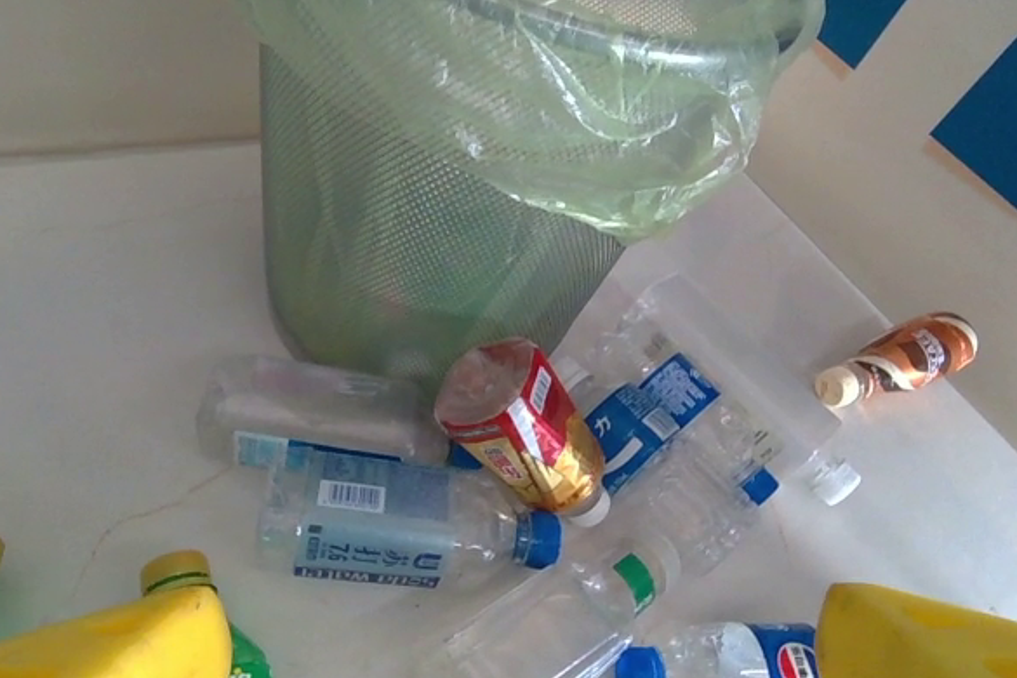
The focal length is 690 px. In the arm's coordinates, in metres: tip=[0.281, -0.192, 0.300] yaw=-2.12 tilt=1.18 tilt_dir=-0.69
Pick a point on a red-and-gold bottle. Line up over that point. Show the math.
Red-and-gold bottle: pixel (518, 425)
Spot straight below the gripper: below the image
Offset right in the image ≈ 0.057 m
Offset up in the image ≈ 0.169 m
Image right, in the arm's axes = (cos(yaw), sin(yaw)) = (cos(-2.12), sin(-2.12)) = (-0.522, -0.853)
Image up, in the arm's axes = (-sin(yaw), cos(yaw)) = (0.853, -0.522)
Move = offset right × image right + offset up × image up = 0.057 × (-0.522, -0.853) + 0.169 × (0.853, -0.522) = (0.114, -0.137) m
New position = tip + move = (0.281, -0.192) + (0.114, -0.137) = (0.395, -0.329) m
Length of the move = √(0.114² + (-0.137)²) = 0.178 m
Already lined up (within 0.02 m)? 0.178 ≥ 0.02, so no
